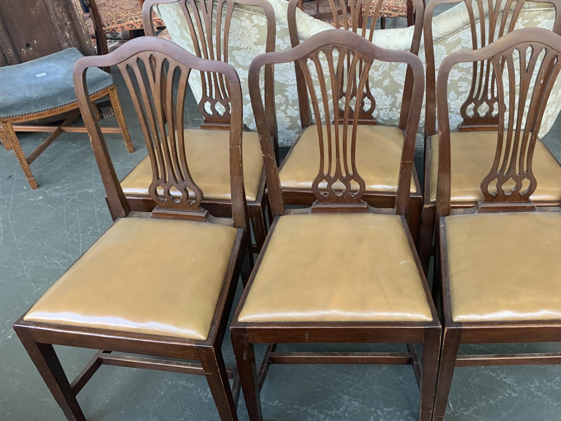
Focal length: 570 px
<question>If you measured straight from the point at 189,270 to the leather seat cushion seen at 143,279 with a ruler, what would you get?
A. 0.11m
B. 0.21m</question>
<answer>A. 0.11m</answer>
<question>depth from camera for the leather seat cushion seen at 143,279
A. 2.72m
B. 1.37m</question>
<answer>B. 1.37m</answer>
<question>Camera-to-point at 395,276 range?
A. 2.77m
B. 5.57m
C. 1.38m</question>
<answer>C. 1.38m</answer>
